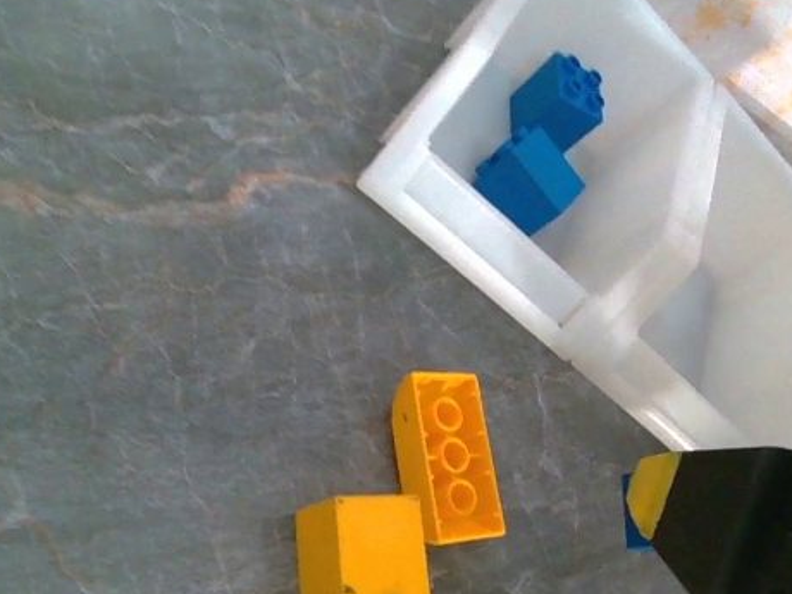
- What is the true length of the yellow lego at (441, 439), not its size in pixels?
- roughly 2.5 inches
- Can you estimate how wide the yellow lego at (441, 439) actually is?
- roughly 1.4 inches
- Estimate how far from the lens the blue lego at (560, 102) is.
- roughly 13.6 inches
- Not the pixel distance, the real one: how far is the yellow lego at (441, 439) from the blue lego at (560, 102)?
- roughly 7.8 inches
